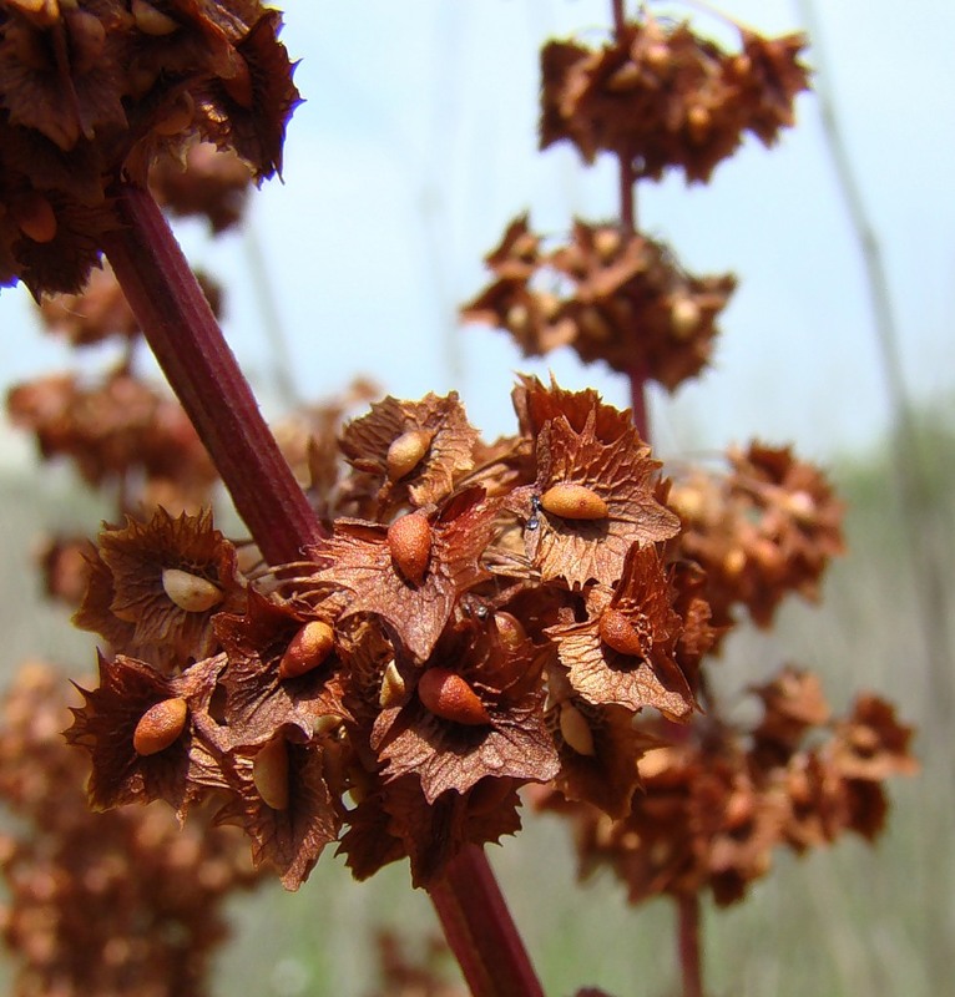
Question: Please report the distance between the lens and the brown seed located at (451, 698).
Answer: about 6.3 cm

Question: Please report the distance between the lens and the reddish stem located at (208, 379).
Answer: about 6.7 cm

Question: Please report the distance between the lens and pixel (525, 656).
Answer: about 6.4 cm

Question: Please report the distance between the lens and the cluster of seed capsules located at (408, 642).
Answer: about 6.2 cm

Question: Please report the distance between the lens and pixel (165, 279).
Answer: about 6.7 cm

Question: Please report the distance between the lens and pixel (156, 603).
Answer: about 6.9 cm

